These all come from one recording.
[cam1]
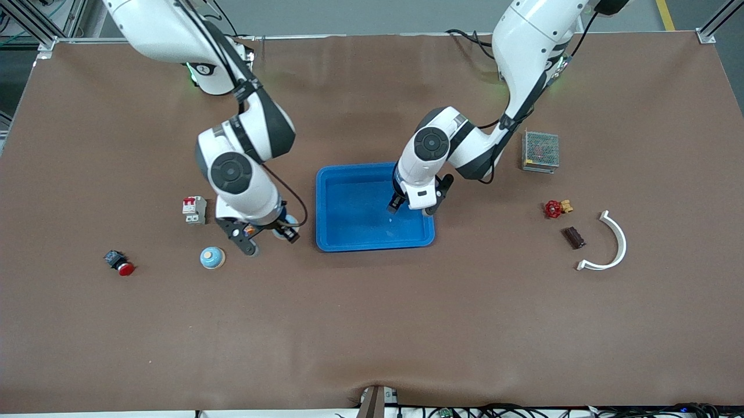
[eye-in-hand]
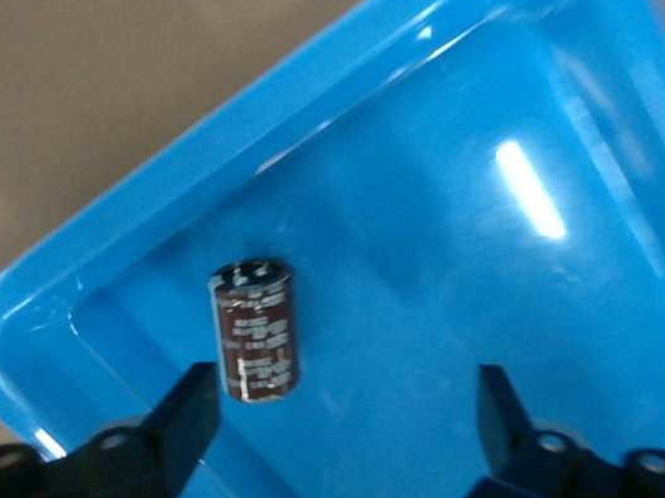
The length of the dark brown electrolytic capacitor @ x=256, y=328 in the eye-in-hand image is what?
5.2 cm.

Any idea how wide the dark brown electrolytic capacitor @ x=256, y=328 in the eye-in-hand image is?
2.7 cm.

